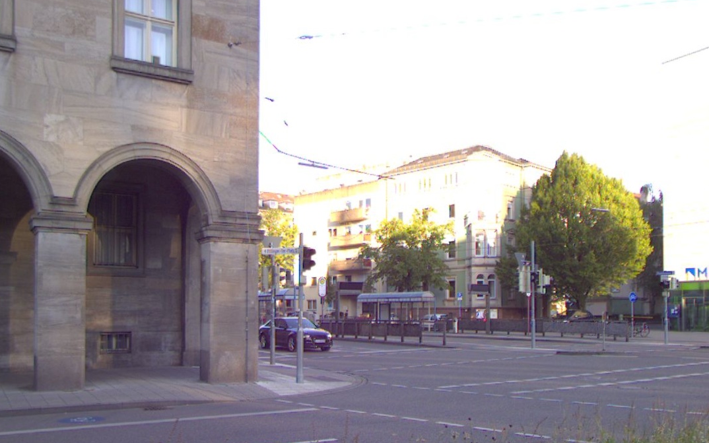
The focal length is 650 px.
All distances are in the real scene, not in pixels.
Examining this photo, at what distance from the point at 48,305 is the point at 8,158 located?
2924 millimetres

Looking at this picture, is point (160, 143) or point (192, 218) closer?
point (160, 143)

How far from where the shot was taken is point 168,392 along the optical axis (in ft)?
40.4

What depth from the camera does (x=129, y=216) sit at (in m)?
17.3

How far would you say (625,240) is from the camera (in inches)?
2294

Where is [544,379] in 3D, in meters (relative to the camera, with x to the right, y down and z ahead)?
(4.54, 3.62, 15.42)

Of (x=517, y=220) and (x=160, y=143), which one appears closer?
(x=160, y=143)

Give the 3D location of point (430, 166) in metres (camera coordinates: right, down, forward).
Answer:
(7.77, -5.36, 68.78)

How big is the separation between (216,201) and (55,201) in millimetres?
3466

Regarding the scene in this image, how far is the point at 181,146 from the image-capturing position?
1455cm

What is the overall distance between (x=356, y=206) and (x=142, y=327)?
5693 cm

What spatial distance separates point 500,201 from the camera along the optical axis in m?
66.5

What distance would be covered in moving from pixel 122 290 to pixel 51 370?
4406 millimetres

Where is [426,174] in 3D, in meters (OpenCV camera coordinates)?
(7.79, -4.85, 72.99)

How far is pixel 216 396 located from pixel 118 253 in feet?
20.9

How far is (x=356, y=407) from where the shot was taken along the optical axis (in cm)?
1076

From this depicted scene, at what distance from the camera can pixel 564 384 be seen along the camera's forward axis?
46.9ft

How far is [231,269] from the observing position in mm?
14845

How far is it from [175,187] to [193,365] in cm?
480

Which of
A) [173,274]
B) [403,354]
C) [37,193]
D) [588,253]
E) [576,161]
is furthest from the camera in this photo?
[576,161]

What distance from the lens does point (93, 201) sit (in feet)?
55.6

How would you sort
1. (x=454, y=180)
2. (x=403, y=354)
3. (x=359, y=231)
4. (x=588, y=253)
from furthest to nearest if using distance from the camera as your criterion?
(x=359, y=231) → (x=454, y=180) → (x=588, y=253) → (x=403, y=354)

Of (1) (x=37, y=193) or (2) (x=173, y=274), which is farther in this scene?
(2) (x=173, y=274)
